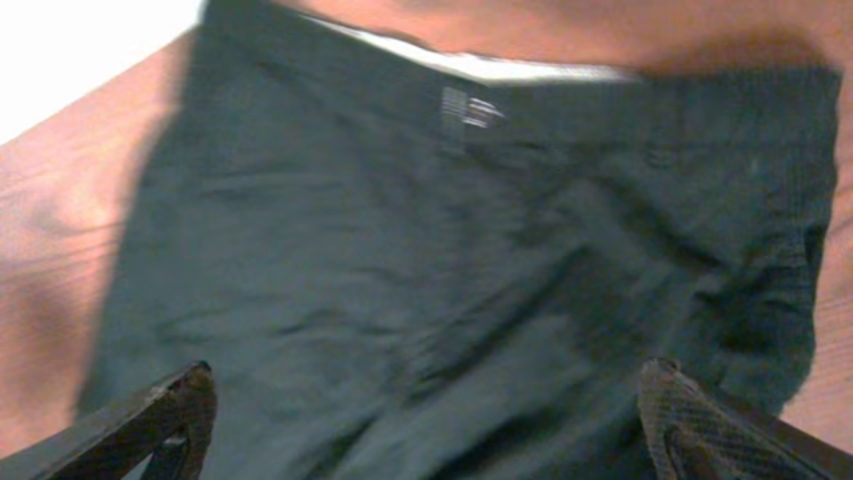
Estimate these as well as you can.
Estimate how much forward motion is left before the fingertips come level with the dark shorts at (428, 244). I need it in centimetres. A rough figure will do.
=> approximately 21 cm
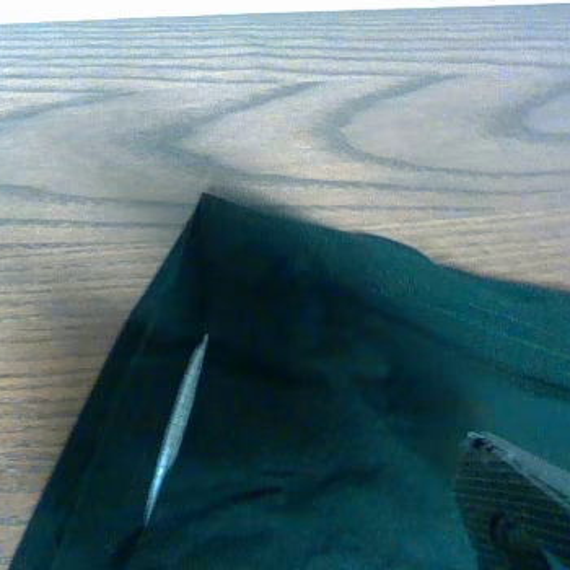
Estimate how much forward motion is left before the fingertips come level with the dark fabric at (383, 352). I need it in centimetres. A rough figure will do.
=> approximately 12 cm
